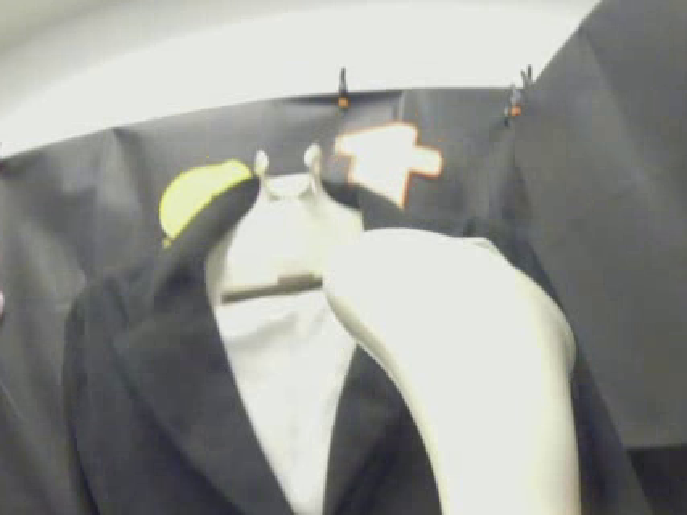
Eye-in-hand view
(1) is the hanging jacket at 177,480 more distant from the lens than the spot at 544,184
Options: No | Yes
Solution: No
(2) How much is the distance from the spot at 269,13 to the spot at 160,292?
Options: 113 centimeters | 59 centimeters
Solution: 113 centimeters
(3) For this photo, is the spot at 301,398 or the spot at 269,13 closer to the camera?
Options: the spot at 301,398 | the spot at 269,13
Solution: the spot at 301,398
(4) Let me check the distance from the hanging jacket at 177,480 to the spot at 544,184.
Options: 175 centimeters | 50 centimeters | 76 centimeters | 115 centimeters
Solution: 76 centimeters
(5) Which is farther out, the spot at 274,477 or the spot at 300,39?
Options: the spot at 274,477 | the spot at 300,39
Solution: the spot at 300,39
